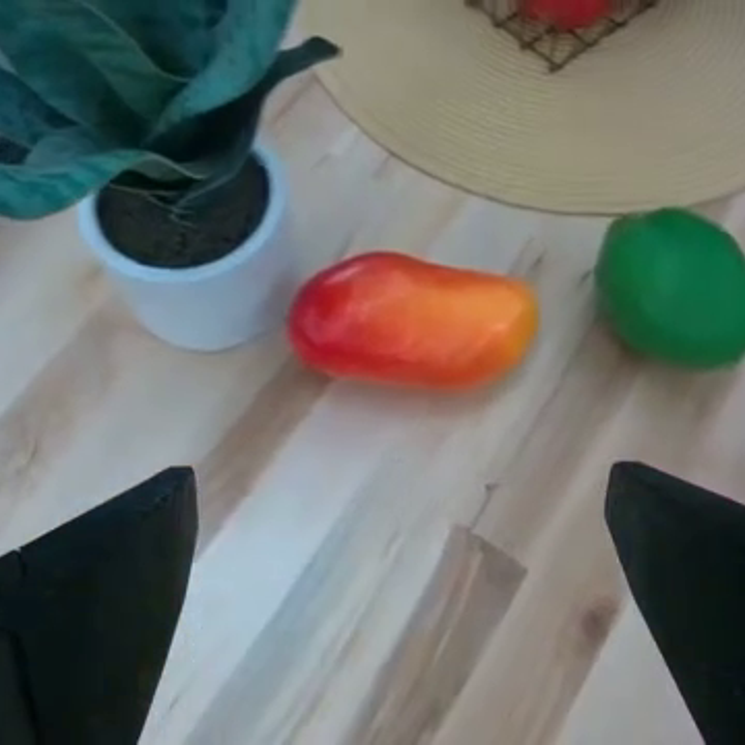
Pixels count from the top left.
[request] How far do the fingertips need to slide left or right to match up with the potted plant at (131, 94) in inches?
[reply] Left: 3.3 inches.
[request] camera view, up or down, to get the fingers pointed at the potted plant at (131, 94)
[reply] Up.
[request] How much approach distance remains between the fingertips and the potted plant at (131, 94) in inches?
[reply] 6.0 inches.
